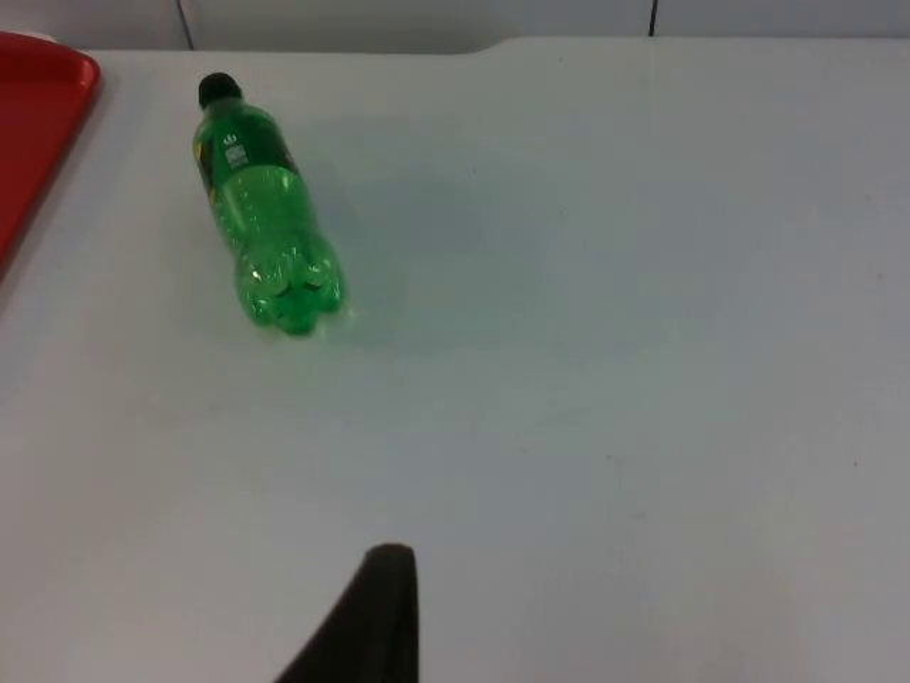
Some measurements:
Which half of the photo could be discarded by mistake without losing the part of the red tray at (49, 81), right or left? Right.
To slide the bottle at (289, 273) away from the centre of the photo, which side of it should you push on, right or left? Right.
